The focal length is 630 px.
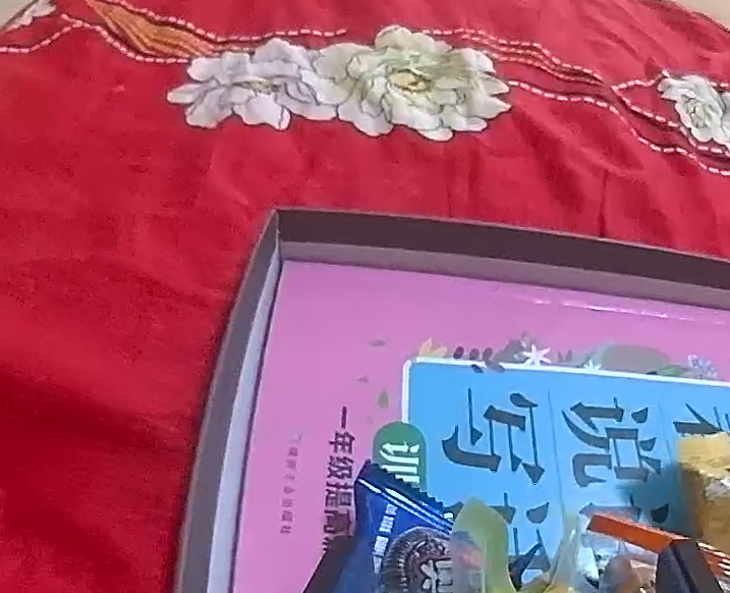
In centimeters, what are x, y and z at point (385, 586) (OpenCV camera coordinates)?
(0.3, 8.2, 16.6)

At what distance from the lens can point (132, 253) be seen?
0.27 m

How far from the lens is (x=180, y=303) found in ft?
0.85

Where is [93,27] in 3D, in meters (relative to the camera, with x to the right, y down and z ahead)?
(-0.212, -0.202, 0.409)

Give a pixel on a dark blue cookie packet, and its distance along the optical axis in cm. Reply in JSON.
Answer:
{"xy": [404, 588], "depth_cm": 16.5}

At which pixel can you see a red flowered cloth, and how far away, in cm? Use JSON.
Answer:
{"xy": [25, 303], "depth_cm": 24.4}

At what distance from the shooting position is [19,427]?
0.706ft

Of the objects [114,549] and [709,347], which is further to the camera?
[709,347]

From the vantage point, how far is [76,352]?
231 millimetres

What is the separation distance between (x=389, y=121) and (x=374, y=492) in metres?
0.23

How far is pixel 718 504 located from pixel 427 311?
14.4cm

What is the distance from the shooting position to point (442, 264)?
0.28 m

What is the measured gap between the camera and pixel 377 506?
0.604ft

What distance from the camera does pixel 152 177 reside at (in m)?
0.31

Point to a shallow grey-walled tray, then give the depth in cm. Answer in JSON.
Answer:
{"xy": [234, 405], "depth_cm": 21.9}

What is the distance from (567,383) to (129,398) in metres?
0.17

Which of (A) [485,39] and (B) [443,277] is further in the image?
(A) [485,39]

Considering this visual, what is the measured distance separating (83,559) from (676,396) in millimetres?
248

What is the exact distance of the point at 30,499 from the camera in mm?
203

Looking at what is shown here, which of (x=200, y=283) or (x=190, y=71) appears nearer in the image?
(x=200, y=283)
